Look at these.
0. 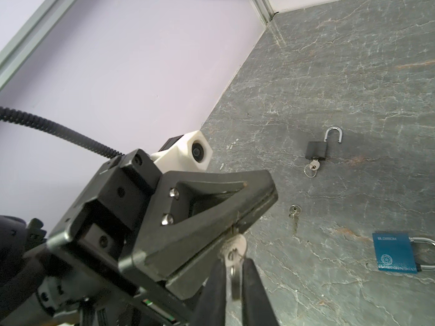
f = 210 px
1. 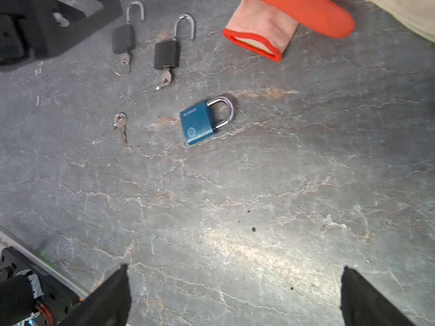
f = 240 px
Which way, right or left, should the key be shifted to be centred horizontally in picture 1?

right

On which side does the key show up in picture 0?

right

